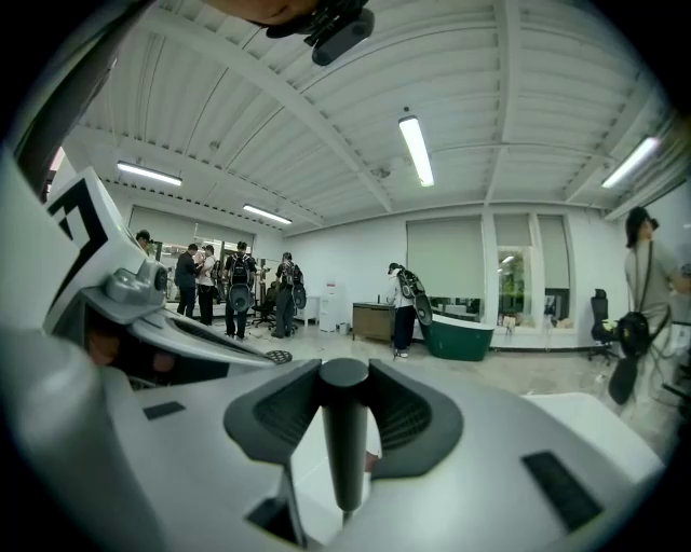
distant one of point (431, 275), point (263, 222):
point (263, 222)
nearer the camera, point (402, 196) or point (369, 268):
point (402, 196)
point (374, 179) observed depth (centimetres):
238
